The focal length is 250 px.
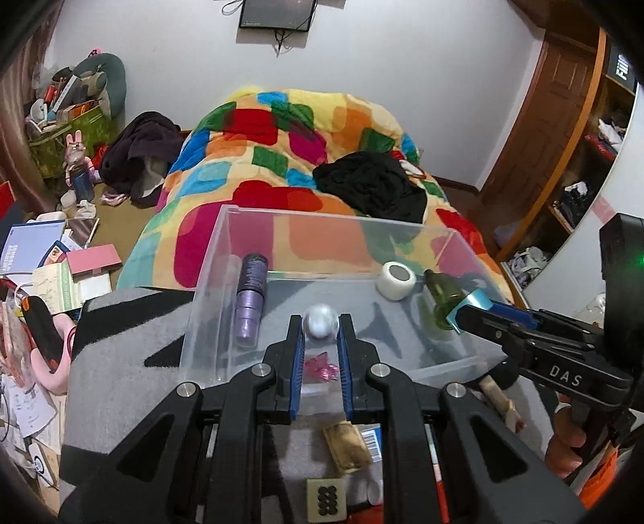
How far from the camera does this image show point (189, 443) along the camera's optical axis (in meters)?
0.047

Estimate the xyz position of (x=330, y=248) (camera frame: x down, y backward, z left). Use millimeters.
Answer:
(-11, -248, -8)

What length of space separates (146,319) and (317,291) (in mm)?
172

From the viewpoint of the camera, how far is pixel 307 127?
682 mm

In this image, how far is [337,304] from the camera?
242 mm

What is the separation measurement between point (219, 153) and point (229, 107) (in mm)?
194

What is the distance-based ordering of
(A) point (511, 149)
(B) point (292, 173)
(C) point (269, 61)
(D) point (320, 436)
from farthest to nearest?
(A) point (511, 149)
(C) point (269, 61)
(B) point (292, 173)
(D) point (320, 436)

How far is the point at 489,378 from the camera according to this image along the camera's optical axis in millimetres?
188

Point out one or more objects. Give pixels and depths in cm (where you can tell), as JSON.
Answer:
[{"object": "dark screen", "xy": [276, 14]}, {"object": "black garment", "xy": [370, 186], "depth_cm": 59.1}, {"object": "green bag", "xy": [48, 153]}, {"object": "wooden door", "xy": [539, 120]}, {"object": "patchwork blanket", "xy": [281, 161], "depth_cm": 60.5}, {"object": "dark purple-black garment", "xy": [141, 157], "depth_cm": 57.4}]

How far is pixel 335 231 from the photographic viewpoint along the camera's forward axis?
0.774 ft

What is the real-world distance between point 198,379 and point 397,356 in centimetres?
17.0

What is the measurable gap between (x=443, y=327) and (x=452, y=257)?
8.9 cm

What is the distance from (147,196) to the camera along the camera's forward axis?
639 millimetres

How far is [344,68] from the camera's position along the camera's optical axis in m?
1.209

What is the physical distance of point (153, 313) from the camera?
0.187 m

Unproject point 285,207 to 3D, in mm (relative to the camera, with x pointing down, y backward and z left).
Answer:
(-87, -396, 61)

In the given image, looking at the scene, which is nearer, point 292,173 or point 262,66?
point 292,173

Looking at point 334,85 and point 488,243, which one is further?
point 488,243
